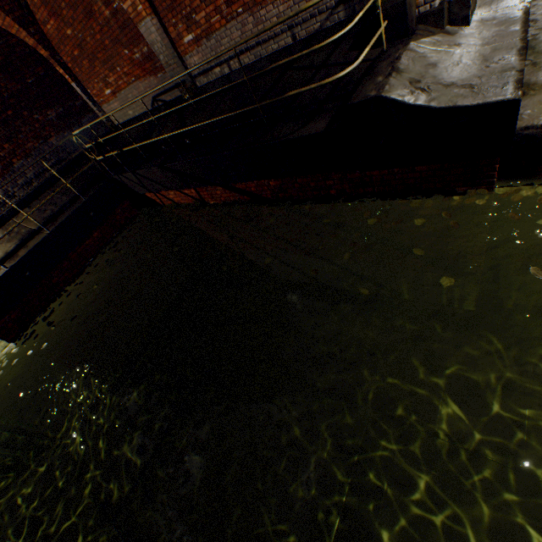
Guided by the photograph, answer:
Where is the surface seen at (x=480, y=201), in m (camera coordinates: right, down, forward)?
(2.66, -0.89, 3.44)

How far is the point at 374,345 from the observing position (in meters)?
6.47

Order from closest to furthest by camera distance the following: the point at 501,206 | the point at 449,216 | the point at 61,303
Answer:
the point at 449,216
the point at 501,206
the point at 61,303

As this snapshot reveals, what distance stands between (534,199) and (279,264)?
17.6ft

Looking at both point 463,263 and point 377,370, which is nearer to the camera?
point 463,263

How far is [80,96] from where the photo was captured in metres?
9.07

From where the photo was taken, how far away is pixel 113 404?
8586mm

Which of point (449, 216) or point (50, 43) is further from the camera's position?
point (50, 43)

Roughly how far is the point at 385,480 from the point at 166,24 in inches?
418

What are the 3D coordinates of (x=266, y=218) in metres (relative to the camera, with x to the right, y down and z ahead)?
(-0.11, -1.22, 6.26)

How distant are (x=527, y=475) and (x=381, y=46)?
7331 mm

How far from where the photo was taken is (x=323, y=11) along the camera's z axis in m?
4.64

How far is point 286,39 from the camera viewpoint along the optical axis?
521 cm

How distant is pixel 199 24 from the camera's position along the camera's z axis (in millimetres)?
5727

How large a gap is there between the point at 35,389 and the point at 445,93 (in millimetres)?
16674

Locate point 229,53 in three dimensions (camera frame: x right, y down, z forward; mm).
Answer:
(-898, -4750, 5926)

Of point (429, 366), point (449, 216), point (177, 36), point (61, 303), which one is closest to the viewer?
point (449, 216)

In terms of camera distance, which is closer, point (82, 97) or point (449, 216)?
point (449, 216)

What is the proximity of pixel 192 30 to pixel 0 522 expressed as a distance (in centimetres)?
1381

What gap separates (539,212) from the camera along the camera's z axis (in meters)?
3.66

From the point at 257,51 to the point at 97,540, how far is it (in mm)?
11911

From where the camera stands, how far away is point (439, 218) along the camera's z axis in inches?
165

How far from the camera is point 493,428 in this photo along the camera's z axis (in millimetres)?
4898
